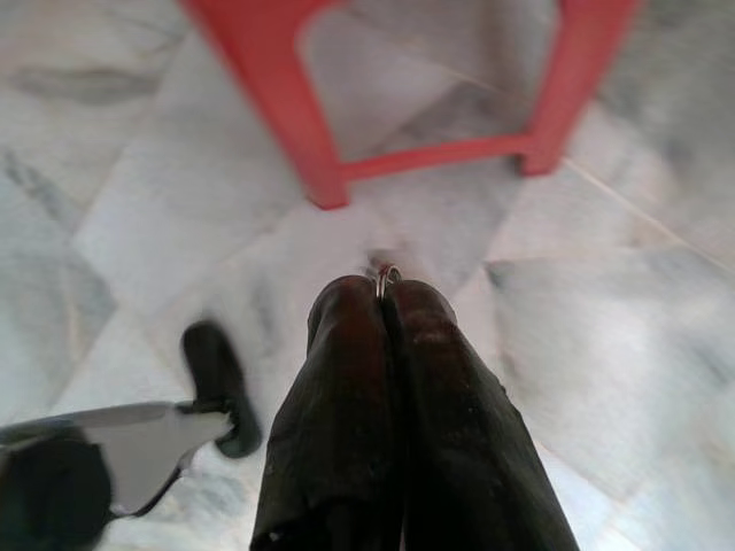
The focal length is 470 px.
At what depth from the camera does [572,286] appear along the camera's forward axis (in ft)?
1.987

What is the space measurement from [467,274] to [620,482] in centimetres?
33.1

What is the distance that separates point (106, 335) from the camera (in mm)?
685

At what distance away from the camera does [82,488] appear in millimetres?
313

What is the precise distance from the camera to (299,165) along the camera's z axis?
48.2 centimetres

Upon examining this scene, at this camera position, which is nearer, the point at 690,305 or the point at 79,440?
the point at 79,440

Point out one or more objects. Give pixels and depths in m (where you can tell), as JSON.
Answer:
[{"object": "small metal key ring", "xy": [386, 280]}, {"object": "pale marble floor", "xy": [644, 334], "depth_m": 0.592}, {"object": "red plastic stool", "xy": [301, 108], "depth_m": 0.364}]

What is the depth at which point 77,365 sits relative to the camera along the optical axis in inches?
27.21

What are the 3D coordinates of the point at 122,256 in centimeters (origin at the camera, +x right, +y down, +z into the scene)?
(-35.6, -1.7, 68.5)

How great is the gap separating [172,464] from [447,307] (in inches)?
16.32

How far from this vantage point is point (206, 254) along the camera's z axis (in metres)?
0.667

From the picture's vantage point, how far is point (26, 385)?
0.703 m

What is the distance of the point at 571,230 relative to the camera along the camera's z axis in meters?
0.607

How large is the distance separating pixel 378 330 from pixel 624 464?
0.662 m

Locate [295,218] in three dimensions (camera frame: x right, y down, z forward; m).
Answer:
(-0.095, -0.070, 0.652)

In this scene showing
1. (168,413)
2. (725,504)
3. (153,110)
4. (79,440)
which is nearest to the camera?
(79,440)

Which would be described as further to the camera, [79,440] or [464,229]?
[464,229]

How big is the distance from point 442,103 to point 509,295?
274 mm
